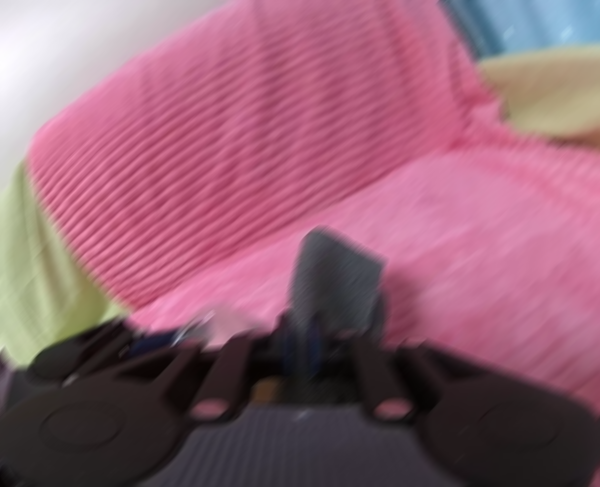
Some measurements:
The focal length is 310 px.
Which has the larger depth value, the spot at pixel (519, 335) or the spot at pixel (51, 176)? The spot at pixel (51, 176).
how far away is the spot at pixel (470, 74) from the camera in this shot 15.7 inches.
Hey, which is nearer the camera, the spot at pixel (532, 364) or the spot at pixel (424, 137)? The spot at pixel (532, 364).
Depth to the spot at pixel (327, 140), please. 19.6 inches.
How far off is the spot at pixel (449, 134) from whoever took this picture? 18.1 inches.
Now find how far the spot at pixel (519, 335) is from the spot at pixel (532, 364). 1.0 inches.
